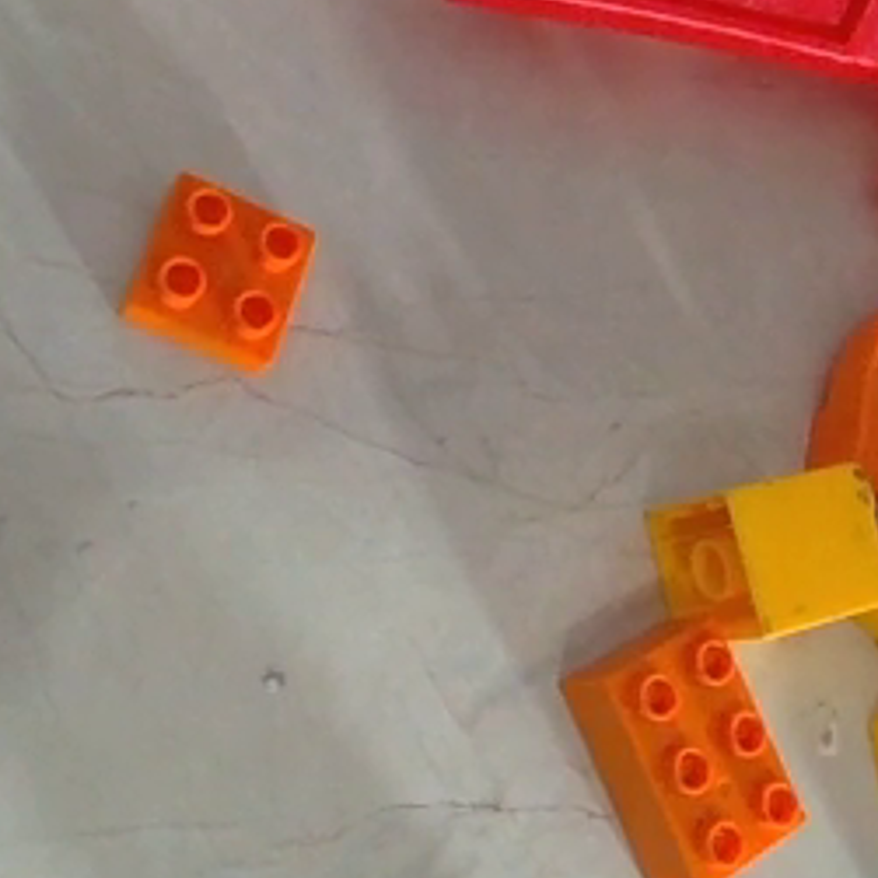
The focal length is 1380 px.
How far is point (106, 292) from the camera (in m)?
0.275
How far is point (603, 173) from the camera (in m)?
0.337
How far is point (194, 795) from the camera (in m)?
0.255
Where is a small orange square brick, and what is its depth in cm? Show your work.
Position in the image: (218, 271)
Edges: (147, 242), (295, 307)
Span in pixels = √((295 - 147)² + (307 - 242)²) = 162 px
Actual span ≈ 3.2 cm
Distance from the camera = focal length · actual span / span in pixels = 1380 · 3.2 / 162 = 27.3 cm
